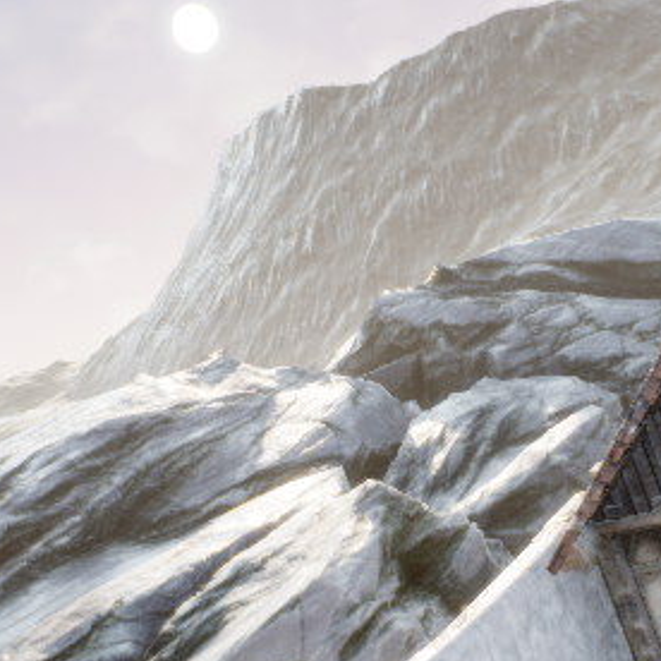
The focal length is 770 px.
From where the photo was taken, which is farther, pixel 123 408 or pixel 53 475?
pixel 123 408

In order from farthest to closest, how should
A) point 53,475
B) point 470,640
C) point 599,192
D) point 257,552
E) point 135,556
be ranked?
point 599,192
point 53,475
point 135,556
point 257,552
point 470,640

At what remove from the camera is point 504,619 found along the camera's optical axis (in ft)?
22.9

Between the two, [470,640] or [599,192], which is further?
[599,192]

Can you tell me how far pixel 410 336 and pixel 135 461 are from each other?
1081 centimetres

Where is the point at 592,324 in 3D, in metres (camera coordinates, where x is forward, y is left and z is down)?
(23.27, -8.23, -0.11)

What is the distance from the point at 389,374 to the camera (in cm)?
2627

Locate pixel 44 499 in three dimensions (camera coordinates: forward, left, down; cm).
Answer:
(1900, 683, 417)

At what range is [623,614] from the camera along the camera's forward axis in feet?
25.5

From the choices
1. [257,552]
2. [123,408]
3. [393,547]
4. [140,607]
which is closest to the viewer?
[393,547]

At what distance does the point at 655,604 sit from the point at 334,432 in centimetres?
1205

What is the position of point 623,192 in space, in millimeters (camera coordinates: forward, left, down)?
(72112, -28290, -12924)

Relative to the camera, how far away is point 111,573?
1567 centimetres

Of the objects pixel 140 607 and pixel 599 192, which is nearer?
pixel 140 607

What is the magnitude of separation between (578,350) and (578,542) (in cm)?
1632

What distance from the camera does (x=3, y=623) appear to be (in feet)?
51.1

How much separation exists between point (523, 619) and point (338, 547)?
4.14 metres

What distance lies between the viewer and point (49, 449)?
70.4 feet

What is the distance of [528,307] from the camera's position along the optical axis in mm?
25386

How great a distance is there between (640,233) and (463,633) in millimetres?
24073

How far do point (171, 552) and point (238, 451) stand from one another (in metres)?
4.57

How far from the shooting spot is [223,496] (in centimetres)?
1820

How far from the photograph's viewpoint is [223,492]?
60.0 feet
